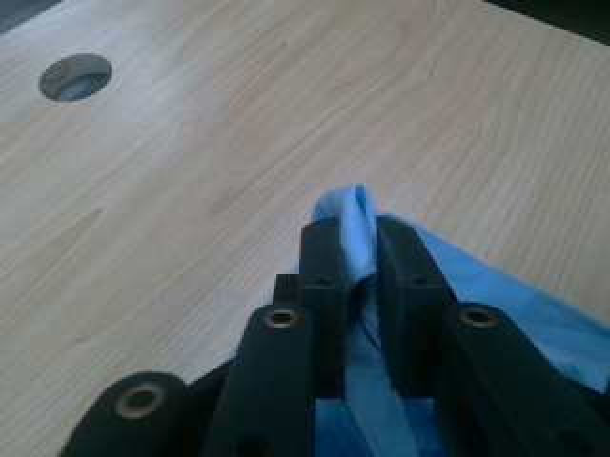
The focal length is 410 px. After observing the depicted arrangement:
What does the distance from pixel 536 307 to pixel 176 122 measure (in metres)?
0.231

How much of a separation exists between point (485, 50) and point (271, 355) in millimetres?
309

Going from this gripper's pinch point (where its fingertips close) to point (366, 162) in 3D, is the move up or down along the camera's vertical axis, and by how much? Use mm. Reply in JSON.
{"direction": "up", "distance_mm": 46}

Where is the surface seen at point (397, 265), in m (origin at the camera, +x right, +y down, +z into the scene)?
(0.019, 0.008, 0.086)

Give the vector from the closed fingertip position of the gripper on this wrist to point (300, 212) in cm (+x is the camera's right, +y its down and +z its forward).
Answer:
(-1.5, -1.5, 11.7)

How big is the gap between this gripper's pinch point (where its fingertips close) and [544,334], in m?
0.132

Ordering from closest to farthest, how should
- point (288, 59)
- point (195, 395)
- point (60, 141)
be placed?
point (195, 395), point (60, 141), point (288, 59)

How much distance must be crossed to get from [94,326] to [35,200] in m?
0.090

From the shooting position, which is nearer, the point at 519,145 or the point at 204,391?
the point at 204,391

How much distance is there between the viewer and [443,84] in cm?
27.9

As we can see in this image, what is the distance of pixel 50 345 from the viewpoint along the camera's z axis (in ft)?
0.635

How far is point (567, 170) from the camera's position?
0.240 meters

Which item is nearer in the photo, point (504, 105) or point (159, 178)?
point (159, 178)

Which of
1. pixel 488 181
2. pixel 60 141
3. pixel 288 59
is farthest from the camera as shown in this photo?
pixel 288 59

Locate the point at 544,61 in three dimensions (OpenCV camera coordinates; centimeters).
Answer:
(17.1, -11.9, 28.9)

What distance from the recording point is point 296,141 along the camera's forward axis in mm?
254

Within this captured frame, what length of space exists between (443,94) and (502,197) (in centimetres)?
8.6

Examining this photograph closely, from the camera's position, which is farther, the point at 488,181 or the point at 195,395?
the point at 488,181

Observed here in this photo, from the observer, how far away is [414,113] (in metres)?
0.265

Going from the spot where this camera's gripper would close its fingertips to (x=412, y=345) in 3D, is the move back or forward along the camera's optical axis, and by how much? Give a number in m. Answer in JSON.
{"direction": "back", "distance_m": 0.034}

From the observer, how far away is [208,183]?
24.0cm

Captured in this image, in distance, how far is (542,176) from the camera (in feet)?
0.783

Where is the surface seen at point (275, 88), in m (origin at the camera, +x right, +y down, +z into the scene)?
(-0.020, -0.095, 0.279)

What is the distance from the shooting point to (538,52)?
295 mm

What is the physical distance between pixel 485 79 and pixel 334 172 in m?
0.134

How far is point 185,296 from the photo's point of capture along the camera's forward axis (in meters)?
0.205
